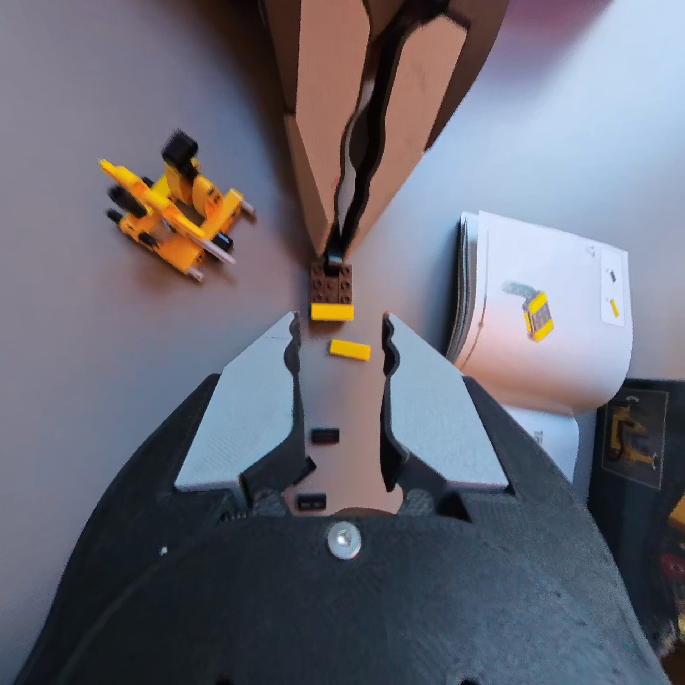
Work out how far the plate near 331,287 is from the camera's viewpoint. [cm] Reply in plain English.
Answer: Close to 16.3cm.
Determine the distance from the plate near 331,287 to the loose yellow tile near 350,349. [cm] Reply in plain English.
Answer: Best guess: 3.8cm.
What's the camera's distance to the loose yellow tile near 350,349, in cm? Reply in plain English.
Answer: It's roughly 17.1cm from the lens.
So how far is the spot at 206,55 from the spot at 628,561, in cm? Reply in plain English.
Answer: The distance is about 38.0cm.
